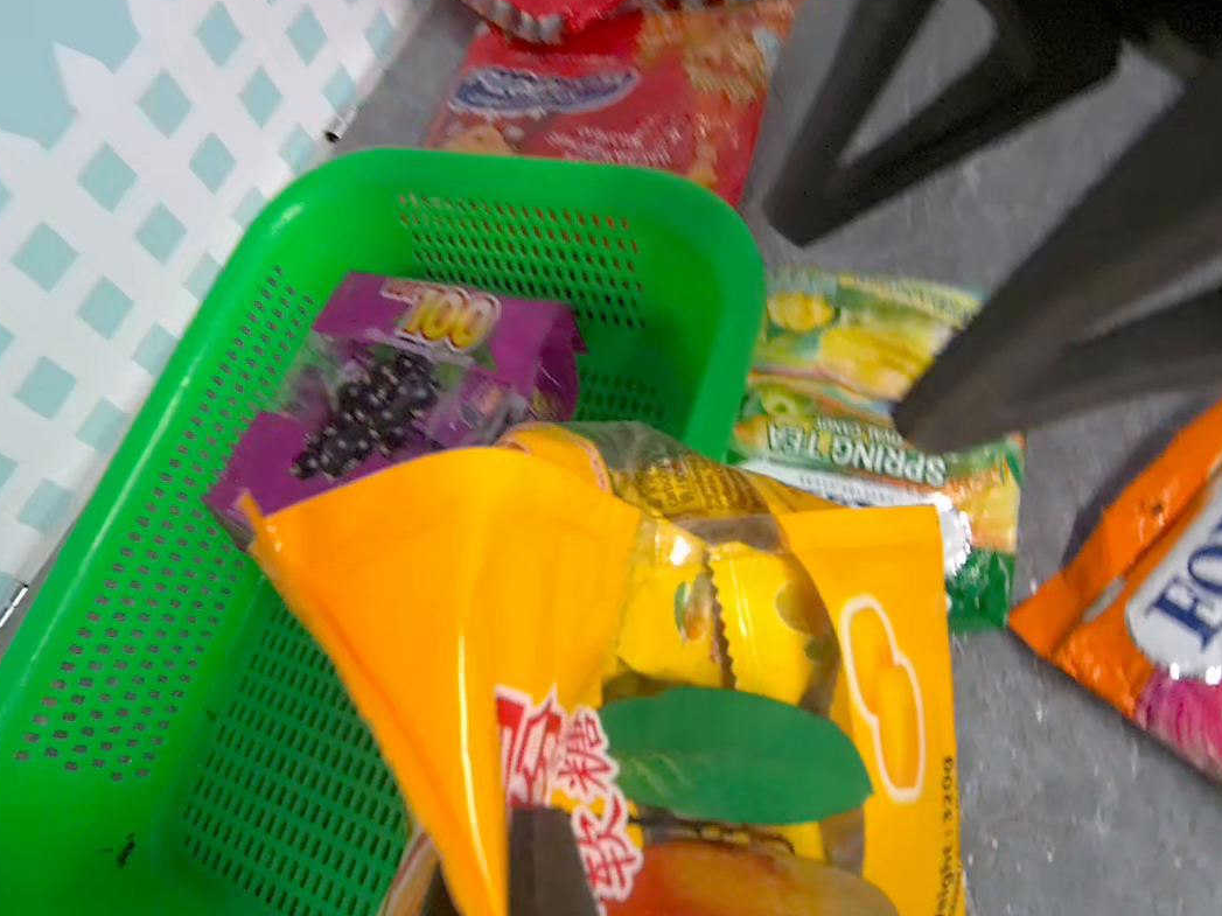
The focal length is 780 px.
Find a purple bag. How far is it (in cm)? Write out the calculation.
Location: (428, 364)
Endpoints: (247, 428), (565, 306)
Apparent size = √((565 − 247)² + (428 − 306)²) = 341 px
True size ≈ 16.8 cm
Distance = focal length × true size ÷ apparent size = 780 × 16.8 ÷ 341 = 38.4 cm
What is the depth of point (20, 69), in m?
0.441
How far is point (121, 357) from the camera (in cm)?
54.3
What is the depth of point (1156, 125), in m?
0.118
